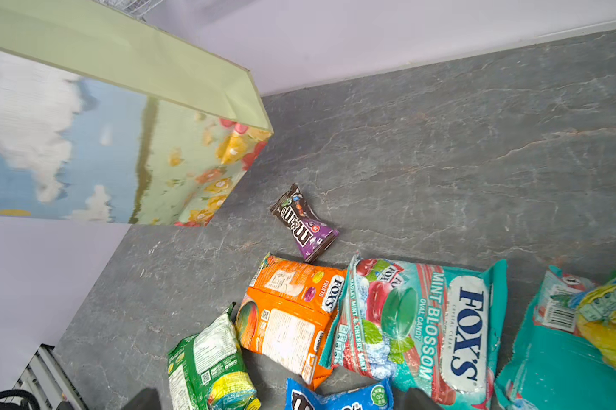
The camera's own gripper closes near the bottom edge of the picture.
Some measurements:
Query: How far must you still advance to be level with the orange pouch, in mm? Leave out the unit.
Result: 210
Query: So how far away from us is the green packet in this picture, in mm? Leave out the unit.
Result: 340
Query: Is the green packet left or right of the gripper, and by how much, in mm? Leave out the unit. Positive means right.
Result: -77
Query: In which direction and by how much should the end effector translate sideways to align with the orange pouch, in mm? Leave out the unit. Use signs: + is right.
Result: 11
